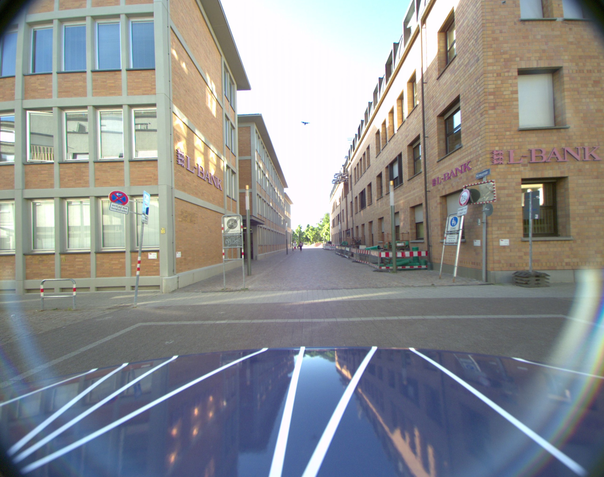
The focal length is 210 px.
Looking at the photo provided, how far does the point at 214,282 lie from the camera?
9547 mm

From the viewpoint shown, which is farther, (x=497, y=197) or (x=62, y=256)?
(x=62, y=256)

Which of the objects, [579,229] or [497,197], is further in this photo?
[579,229]

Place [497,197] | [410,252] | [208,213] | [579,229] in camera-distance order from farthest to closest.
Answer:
[410,252] → [208,213] → [579,229] → [497,197]

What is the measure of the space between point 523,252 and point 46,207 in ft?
55.0

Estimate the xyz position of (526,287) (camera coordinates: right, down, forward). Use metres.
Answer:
(6.95, 1.46, 6.59)

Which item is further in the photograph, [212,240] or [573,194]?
[212,240]

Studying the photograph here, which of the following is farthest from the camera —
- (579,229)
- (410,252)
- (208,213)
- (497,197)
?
(410,252)

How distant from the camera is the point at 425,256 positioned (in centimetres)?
1060

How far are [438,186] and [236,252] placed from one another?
40.7 feet

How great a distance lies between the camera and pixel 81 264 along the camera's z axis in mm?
7455

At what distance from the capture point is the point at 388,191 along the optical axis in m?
16.6

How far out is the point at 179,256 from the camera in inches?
324

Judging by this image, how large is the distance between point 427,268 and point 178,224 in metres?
11.4

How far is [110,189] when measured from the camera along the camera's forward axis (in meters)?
7.44

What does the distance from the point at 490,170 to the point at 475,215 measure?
5.08 ft

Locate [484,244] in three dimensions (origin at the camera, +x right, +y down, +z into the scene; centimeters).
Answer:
(625, 14, 731)

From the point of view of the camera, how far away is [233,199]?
14.8 m

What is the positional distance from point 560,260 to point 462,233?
3140mm

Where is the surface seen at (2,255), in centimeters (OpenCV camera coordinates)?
(-1079, 51, 761)

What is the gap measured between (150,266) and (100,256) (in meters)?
1.78

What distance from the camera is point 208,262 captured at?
10.7 meters

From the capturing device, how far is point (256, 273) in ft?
39.2
